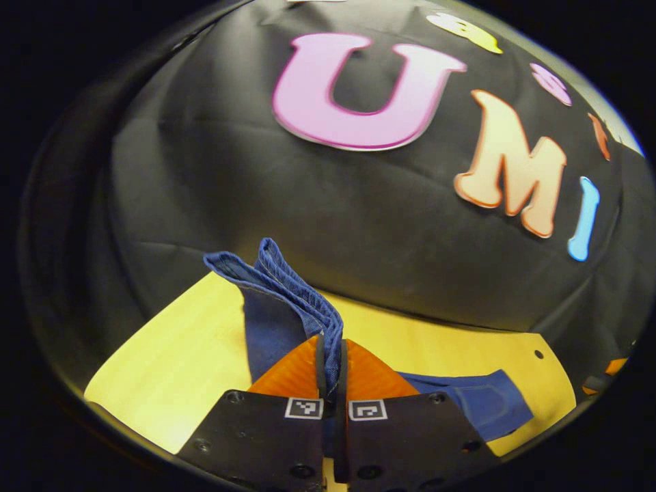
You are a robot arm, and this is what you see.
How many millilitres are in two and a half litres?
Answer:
There are 2,500 millilitres in two and a half litres.
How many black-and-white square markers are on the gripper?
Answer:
Two
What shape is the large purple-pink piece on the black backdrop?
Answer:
It is shaped like the letter U.
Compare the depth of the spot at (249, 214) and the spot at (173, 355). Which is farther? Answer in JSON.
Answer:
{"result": "spot at (249, 214)"}
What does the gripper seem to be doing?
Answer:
Handling or folding blue fabric
